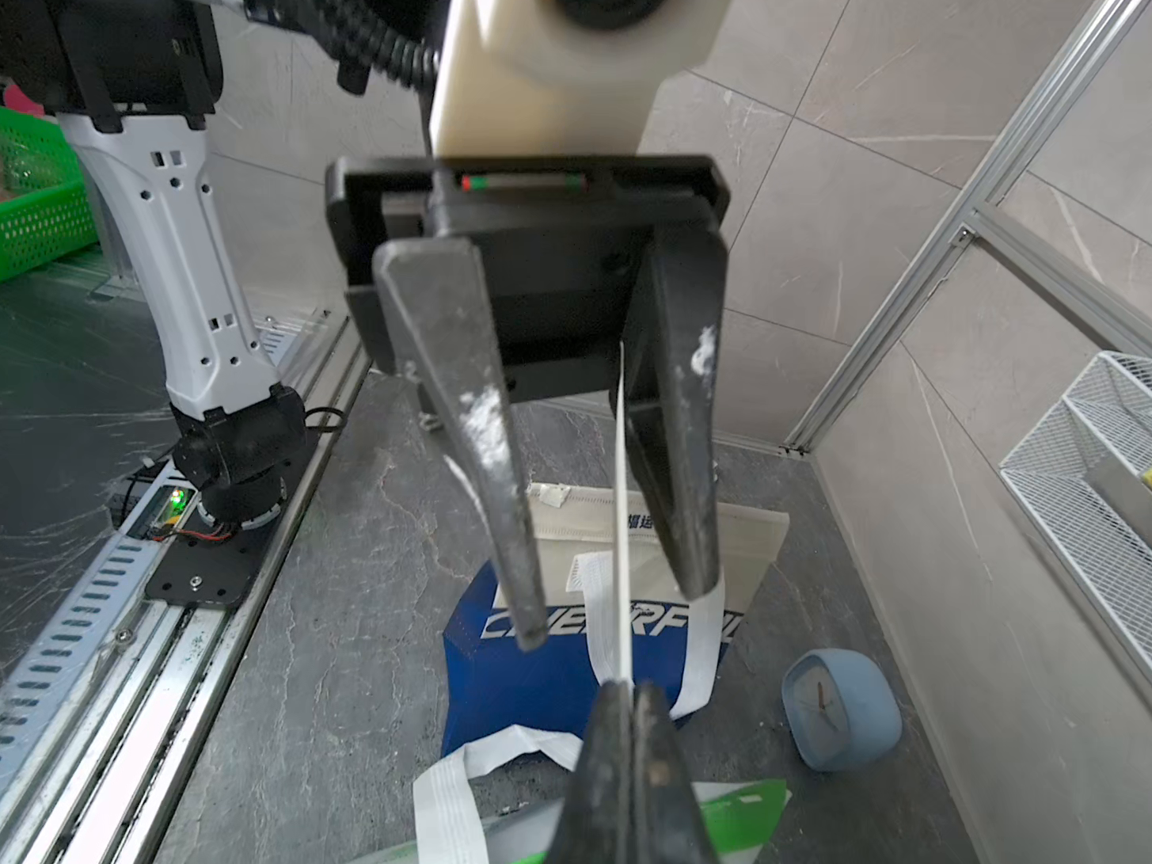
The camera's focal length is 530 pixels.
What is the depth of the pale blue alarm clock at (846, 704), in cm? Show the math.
Physical span ≈ 10.6 cm
Edge pixels: (789, 726), (889, 688)
Apparent span = sqrt((889 - 789)^2 + (726 - 688)^2) = 107 px
Depth = focal length * physical span / apparent span = 530 * 10.6 / 107 = 52.5 cm
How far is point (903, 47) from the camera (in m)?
0.610
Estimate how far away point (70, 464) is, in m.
0.487
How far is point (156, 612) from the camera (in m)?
0.431
